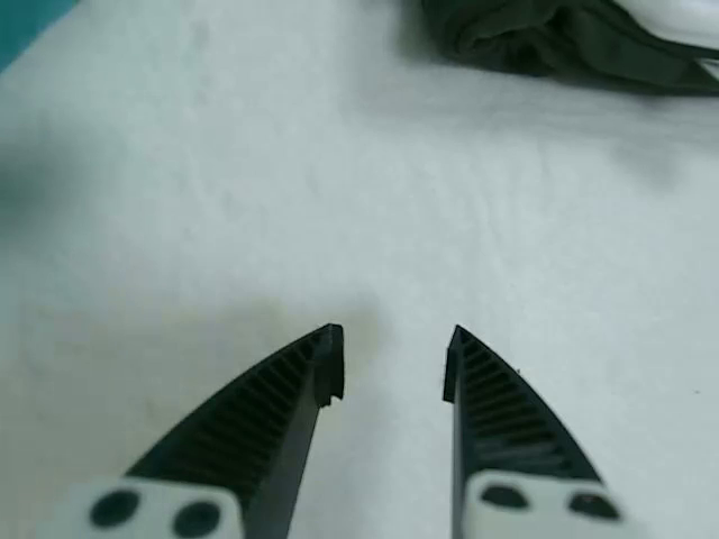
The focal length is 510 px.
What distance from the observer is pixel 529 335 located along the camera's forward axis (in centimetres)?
15.2

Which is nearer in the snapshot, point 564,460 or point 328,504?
point 564,460

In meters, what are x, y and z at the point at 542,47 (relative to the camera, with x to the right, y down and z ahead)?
(0.049, -0.063, 0.144)

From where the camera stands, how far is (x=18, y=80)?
0.147 meters

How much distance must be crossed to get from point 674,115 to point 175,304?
171 millimetres

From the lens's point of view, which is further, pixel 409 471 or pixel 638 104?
pixel 638 104

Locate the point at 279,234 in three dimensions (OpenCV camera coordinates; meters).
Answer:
(-0.026, -0.010, 0.148)

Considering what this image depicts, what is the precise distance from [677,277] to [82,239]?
0.584 feet

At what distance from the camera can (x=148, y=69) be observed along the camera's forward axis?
0.152 meters

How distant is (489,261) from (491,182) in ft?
0.083

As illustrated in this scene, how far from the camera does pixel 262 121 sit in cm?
15.3

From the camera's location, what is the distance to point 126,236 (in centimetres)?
14.3

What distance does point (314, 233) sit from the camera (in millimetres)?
149

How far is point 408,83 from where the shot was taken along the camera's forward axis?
0.162 meters

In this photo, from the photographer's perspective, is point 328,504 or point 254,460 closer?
point 254,460

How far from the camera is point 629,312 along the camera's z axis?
0.156 m

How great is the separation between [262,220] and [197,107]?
0.130 ft

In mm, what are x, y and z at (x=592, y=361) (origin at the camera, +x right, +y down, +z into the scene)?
(67, 27, 153)

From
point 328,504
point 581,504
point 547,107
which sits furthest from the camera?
point 547,107

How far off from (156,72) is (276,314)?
8.1cm

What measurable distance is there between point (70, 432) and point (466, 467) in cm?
10.6

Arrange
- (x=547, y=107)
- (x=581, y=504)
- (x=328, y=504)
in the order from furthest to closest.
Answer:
(x=547, y=107) → (x=328, y=504) → (x=581, y=504)

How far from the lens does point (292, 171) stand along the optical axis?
152 mm
